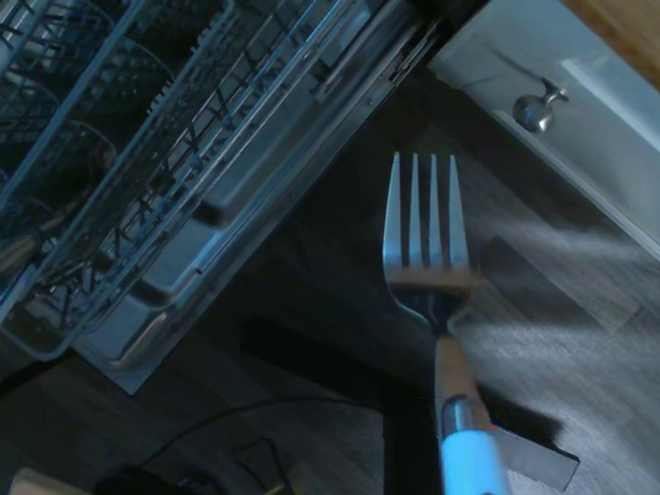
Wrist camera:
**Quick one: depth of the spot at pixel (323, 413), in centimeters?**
132.5 cm

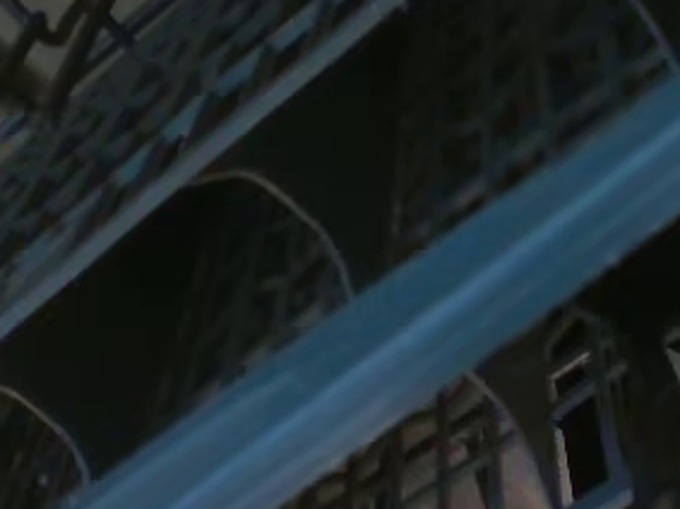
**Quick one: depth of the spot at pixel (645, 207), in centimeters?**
14.1 cm

